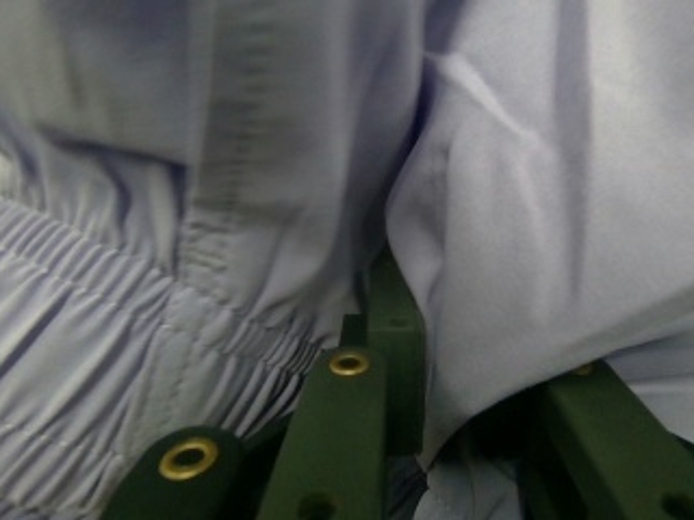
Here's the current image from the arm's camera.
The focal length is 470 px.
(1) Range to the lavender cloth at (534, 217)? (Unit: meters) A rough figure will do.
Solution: Approx. 0.08 m.
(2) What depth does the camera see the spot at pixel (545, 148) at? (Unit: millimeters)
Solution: Approx. 78 mm.
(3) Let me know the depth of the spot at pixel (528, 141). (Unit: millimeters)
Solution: Approx. 80 mm.
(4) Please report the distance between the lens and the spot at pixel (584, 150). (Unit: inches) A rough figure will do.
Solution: Approx. 3 in.
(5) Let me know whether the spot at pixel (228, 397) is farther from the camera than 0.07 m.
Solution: Yes.
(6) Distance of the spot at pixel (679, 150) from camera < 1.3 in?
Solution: No.
